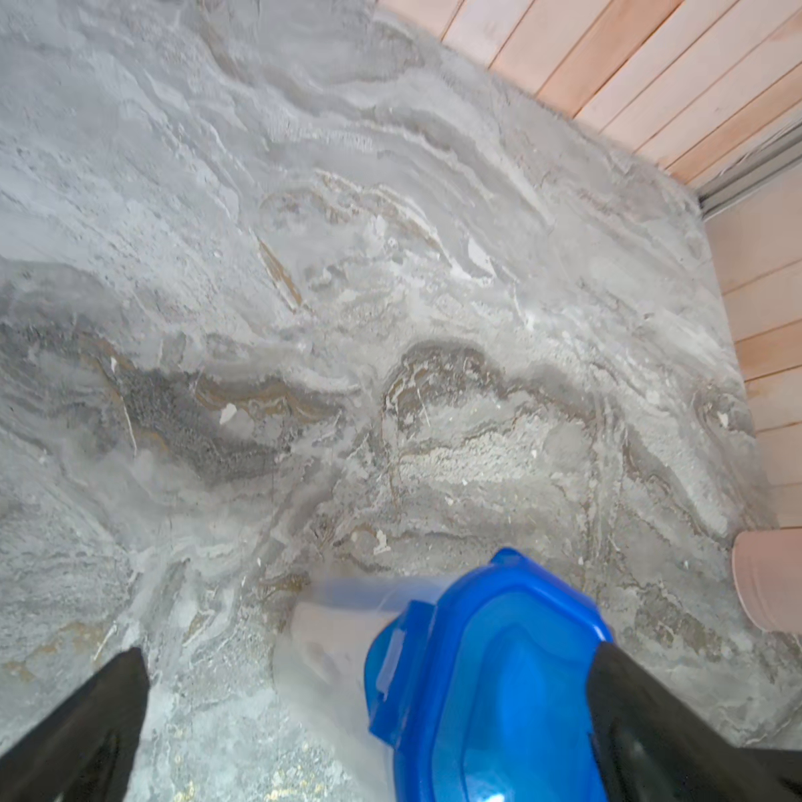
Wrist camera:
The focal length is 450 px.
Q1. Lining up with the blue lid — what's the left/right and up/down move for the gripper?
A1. right 0.03 meters and down 0.03 meters

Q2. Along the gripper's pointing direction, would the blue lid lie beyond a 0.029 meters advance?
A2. no

